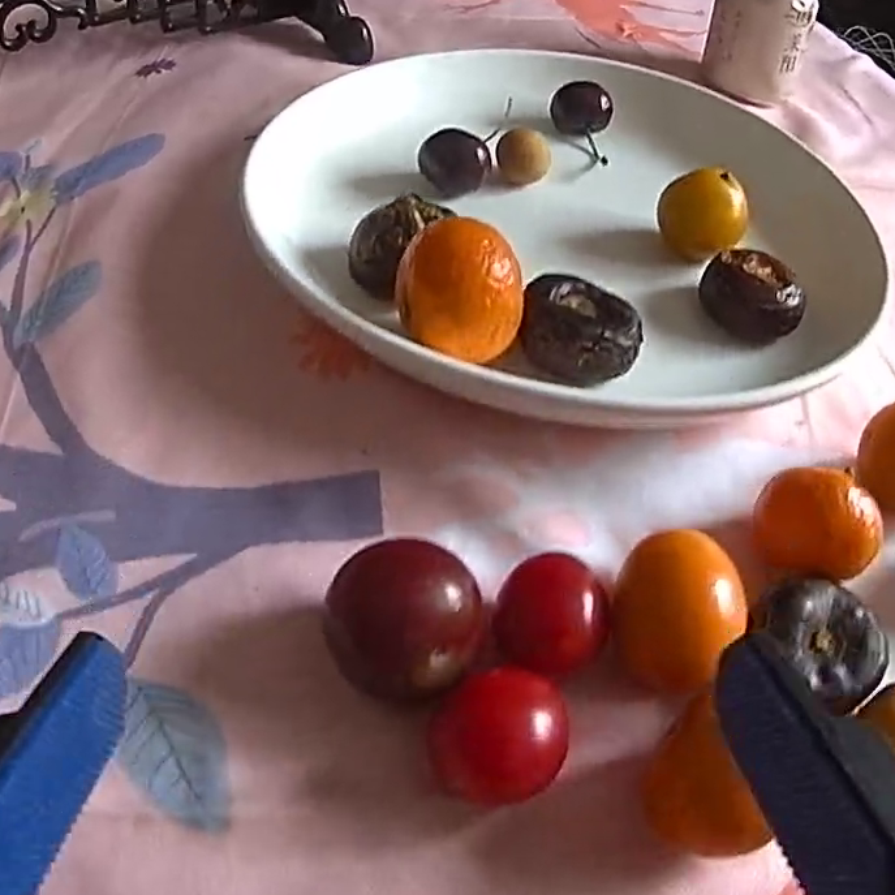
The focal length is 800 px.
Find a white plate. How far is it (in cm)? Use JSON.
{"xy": [334, 158], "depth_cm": 33.1}
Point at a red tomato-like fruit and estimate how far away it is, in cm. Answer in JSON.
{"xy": [499, 734], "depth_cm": 15.7}
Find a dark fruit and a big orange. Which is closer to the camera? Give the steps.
Dark fruit: at (405, 599), depth: about 17.1 cm
Big orange: at (456, 282), depth: about 22.6 cm
Compare the depths: 17.1 < 22.6
Answer: dark fruit
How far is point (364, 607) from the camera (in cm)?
17.1
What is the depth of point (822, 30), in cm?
56.7
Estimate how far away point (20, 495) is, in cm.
22.3
